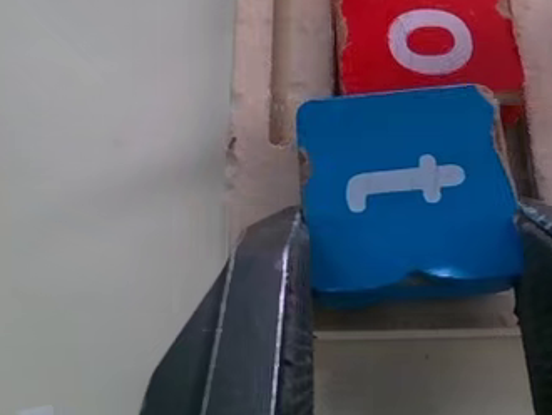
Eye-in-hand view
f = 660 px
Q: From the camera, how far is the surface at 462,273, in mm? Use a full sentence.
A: The range from the camera to the surface at 462,273 is 89 millimeters.
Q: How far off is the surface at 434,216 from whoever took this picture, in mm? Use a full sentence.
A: The image puts the surface at 434,216 at a depth of 93 millimeters.
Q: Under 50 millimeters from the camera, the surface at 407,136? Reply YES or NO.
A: NO
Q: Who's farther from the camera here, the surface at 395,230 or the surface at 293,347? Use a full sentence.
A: Of the pair the surface at 395,230 and the surface at 293,347, the one farther out is the surface at 395,230.
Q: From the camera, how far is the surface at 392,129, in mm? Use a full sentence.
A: From the viewpoint of this photo, the surface at 392,129 is 99 millimeters away.
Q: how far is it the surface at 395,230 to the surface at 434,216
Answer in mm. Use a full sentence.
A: Taking depth into account, the surface at 395,230 and the surface at 434,216 are 6 millimeters apart.
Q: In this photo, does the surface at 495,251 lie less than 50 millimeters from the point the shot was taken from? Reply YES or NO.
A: NO
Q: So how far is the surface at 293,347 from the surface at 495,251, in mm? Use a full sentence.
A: A straight line from the surface at 293,347 to the surface at 495,251 would be 37 millimeters long.
